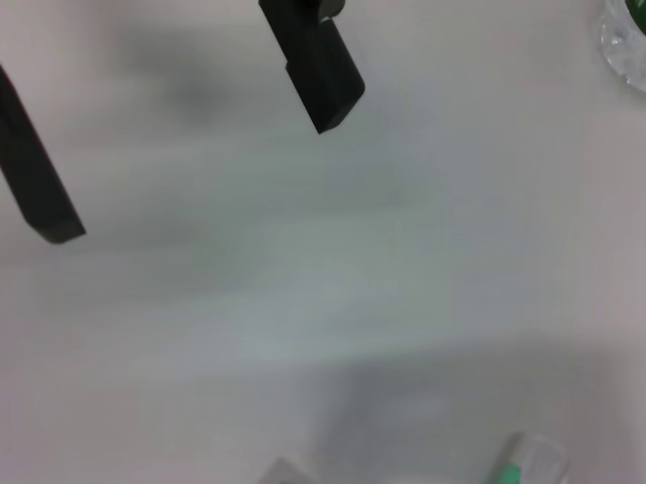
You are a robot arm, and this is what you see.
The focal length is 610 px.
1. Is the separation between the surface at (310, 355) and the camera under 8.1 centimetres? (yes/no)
No
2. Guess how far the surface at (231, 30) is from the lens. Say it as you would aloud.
Twenty-three centimetres
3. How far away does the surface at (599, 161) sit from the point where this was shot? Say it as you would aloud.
Twenty-two centimetres
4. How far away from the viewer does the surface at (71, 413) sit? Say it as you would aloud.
Twenty centimetres
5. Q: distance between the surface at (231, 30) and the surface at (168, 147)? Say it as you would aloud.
Five centimetres
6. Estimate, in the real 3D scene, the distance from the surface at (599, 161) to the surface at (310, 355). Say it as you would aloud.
Twelve centimetres
